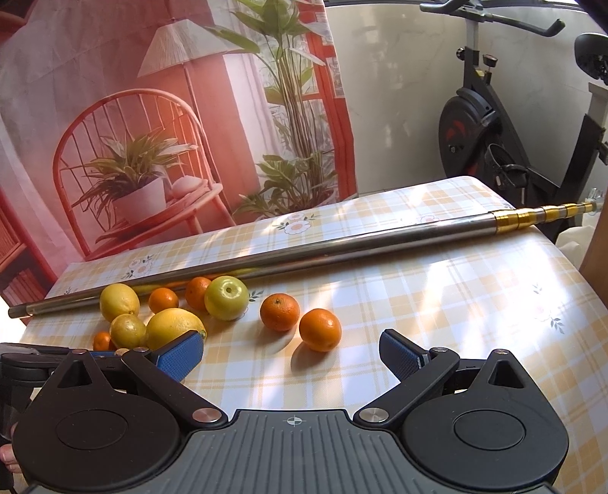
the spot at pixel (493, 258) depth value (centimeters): 27
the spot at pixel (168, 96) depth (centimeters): 55
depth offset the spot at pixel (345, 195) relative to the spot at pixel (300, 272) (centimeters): 69
